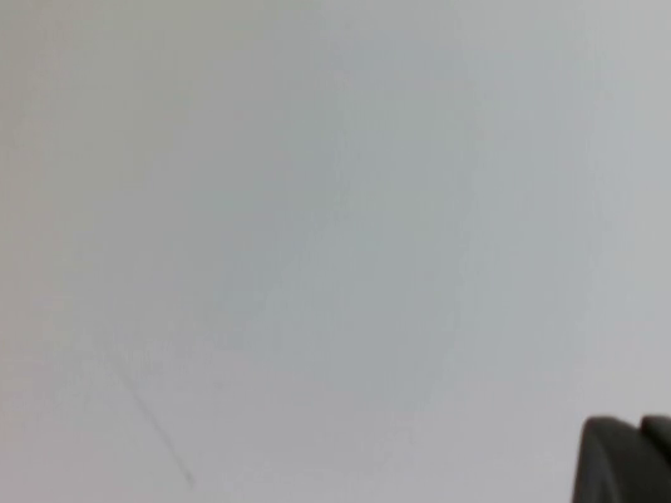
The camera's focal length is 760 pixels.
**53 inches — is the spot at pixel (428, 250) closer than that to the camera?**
yep

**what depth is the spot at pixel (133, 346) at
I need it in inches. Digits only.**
22.7

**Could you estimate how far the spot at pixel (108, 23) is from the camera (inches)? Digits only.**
22.2

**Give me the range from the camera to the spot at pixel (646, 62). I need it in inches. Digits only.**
20.2

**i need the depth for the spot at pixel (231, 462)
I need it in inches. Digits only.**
22.3

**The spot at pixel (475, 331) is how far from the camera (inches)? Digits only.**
21.2

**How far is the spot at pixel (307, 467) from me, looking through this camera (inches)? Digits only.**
22.0

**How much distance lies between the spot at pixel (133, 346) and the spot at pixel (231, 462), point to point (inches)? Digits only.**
4.5

